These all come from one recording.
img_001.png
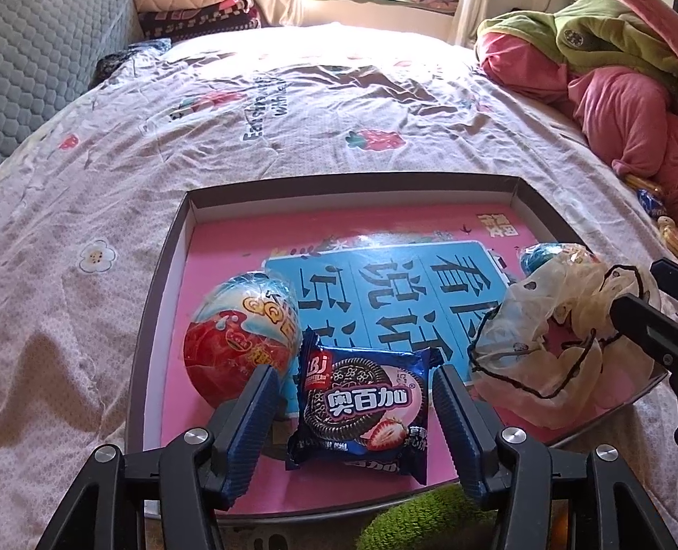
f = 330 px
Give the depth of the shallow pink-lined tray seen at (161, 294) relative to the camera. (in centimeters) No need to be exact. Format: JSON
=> {"answer_cm": 18}
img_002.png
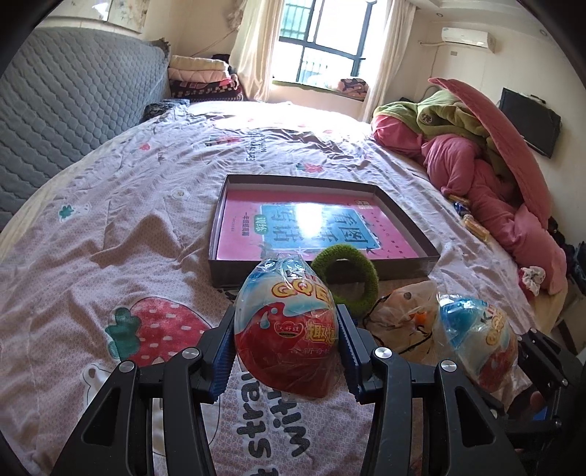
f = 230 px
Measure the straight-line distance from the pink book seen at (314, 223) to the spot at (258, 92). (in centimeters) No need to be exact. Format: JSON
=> {"answer_cm": 249}
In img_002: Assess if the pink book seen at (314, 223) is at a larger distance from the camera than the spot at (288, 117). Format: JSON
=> {"answer": false}
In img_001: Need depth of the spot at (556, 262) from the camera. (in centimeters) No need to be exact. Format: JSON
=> {"answer_cm": 15}
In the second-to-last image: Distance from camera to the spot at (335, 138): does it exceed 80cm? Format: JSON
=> {"answer": false}
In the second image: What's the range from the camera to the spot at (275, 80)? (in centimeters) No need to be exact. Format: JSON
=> {"answer_cm": 219}
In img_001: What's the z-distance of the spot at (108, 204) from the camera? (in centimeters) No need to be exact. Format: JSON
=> {"answer_cm": 25}
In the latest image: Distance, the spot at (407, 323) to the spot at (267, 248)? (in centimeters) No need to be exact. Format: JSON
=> {"answer_cm": 18}
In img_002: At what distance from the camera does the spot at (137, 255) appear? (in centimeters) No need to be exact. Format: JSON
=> {"answer_cm": 24}
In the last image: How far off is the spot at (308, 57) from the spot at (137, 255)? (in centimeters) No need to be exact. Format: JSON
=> {"answer_cm": 371}
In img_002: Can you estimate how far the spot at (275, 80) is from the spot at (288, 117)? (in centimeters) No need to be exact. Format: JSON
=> {"answer_cm": 193}
